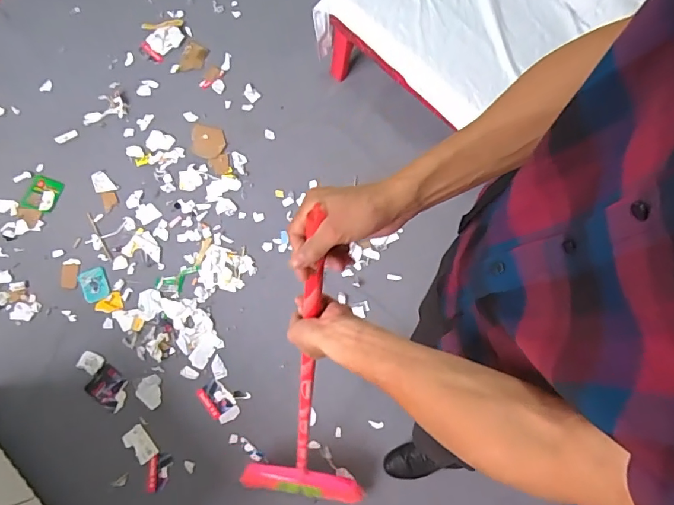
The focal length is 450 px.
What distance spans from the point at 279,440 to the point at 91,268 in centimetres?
79.8

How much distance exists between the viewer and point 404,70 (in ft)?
4.495

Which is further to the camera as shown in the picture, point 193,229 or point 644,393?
point 193,229

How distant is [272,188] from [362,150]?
32.8cm

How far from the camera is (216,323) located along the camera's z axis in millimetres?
1364

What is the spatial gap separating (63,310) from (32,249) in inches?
9.17

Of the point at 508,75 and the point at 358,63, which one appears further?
the point at 358,63

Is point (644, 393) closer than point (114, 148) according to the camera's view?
Yes

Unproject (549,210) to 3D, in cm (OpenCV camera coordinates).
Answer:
(16.7, -3.3, 36.7)

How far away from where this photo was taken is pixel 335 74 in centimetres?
164.0

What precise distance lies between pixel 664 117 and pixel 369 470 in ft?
4.072

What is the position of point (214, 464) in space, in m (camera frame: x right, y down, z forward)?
(-0.362, 0.624, 1.273)

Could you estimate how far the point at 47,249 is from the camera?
1.396m

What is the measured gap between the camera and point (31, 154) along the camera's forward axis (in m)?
1.484

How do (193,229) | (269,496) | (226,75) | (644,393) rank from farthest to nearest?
(226,75) > (193,229) > (269,496) > (644,393)

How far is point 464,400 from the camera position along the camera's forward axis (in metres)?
0.381

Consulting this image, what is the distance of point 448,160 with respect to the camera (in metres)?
0.431

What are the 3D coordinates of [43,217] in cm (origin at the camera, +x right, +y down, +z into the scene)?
(-96.4, -11.4, 143.0)

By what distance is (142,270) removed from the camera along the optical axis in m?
1.401

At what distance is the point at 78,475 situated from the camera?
3.861ft

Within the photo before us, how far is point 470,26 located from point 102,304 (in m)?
1.364

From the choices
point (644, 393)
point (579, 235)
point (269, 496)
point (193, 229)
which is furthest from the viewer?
point (193, 229)

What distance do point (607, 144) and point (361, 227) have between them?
8.05 inches
